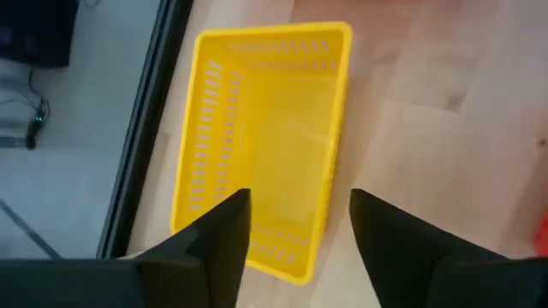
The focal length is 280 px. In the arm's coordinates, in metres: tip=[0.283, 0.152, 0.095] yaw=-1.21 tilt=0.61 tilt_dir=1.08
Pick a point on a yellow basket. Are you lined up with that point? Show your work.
Yellow basket: pixel (266, 146)
Going straight down, the gripper lands at: (349, 195)
Error right in the picture: about -0.067 m
Error up in the picture: about 0.039 m
Picture right, in the arm's axes = (cos(yaw), sin(yaw)) = (cos(-1.21), sin(-1.21)) = (0.353, -0.936)
Picture up, in the arm's axes = (-sin(yaw), cos(yaw)) = (0.936, 0.353)
Move = error right * picture right + error up * picture up = -0.067 * (0.353, -0.936) + 0.039 * (0.936, 0.353) = (0.013, 0.076) m
Target = tip + move = (0.283, 0.152) + (0.013, 0.076) = (0.296, 0.228) m
Distance to move = sqrt(0.013^2 + 0.076^2) = 0.077 m
Lined up (within 0.02 m)? 0.077 >= 0.02, so no
